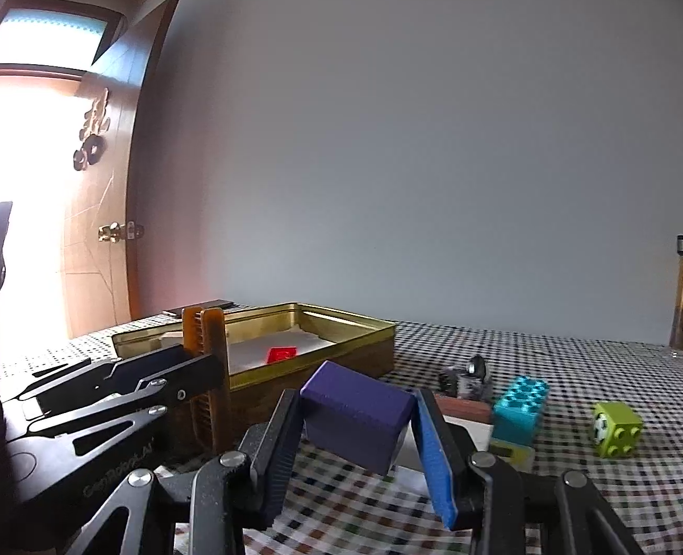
The picture puts the spot at pixel (389, 60) at a depth of 561 mm.
Of the spot at pixel (360, 42) and the spot at pixel (265, 369), the camera is closer to the spot at pixel (265, 369).
The distance from the camera to the spot at pixel (507, 238) is 503 mm.
The spot at pixel (219, 144) has a depth from the camera of 771 mm.
From the look of it, the spot at pixel (536, 373) is 320 mm from the camera.
The spot at pixel (577, 329) sits 454 mm from the camera.
